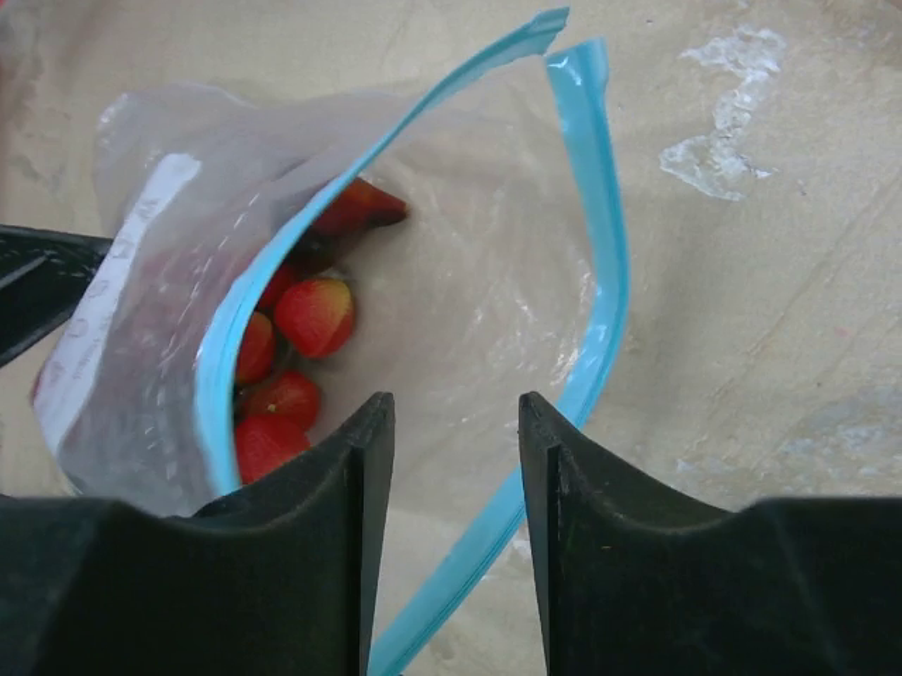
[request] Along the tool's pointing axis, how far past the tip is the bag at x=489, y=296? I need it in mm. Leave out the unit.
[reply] 87
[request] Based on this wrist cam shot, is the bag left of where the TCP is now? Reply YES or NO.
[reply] NO
